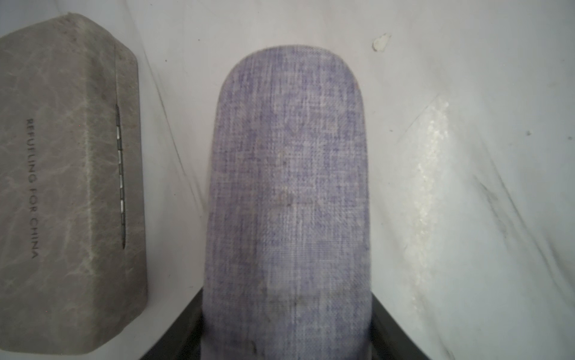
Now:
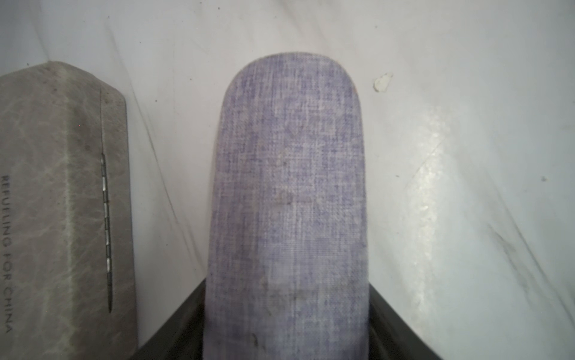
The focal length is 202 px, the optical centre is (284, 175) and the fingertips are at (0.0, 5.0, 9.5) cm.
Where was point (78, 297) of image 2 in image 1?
[96, 227]
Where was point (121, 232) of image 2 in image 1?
[133, 180]
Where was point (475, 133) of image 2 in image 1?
[466, 91]
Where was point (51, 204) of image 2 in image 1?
[72, 144]
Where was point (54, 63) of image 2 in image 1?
[73, 15]
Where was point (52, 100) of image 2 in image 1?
[72, 48]
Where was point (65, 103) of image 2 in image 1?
[84, 52]
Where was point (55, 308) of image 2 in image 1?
[77, 235]
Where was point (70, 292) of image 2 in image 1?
[89, 222]
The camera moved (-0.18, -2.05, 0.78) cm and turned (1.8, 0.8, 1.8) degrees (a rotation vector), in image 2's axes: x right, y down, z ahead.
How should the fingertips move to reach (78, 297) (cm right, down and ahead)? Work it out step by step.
Same point in image 1: (96, 227)
Lens distortion: small
With the camera's turn undone = (96, 227) rotated by (-1.8, -0.8, -1.8) degrees = (91, 241)
Shift in y = 241 - 297 = -56 px
Pixels from centre = 241 - 175 = 66 px
Depth = (focal length * move down - pixels from centre * move ahead) / shift = (202 * (-2.05) - 66 * 0.78) / (-56) = (-414.1 - 51.48) / (-56) = -465.58 / (-56) = 8.3 cm
Right of the camera ≈ -8.5 cm
Down from the camera ≈ 4.7 cm
Offset = (right, down, depth) - fingertips = (-8.5, 4.7, 8.3) - (0.0, 5.0, 9.5) = (-8.5, -0.3, -1.2) cm
Between the fingers? no
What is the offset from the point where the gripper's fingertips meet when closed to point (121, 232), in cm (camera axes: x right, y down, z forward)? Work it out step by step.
Same point in image 1: (133, 180)
Lens distortion: small, but non-square pixels can throw off triangulation
Depth ≈ 11.3 cm
Right of the camera ≈ -9.1 cm
Down from the camera ≈ 3.0 cm
Offset = (right, down, depth) - fingertips = (-9.1, 3.0, 11.3) - (0.0, 5.0, 9.5) = (-9.1, -2.0, 1.8) cm
Between the fingers? no
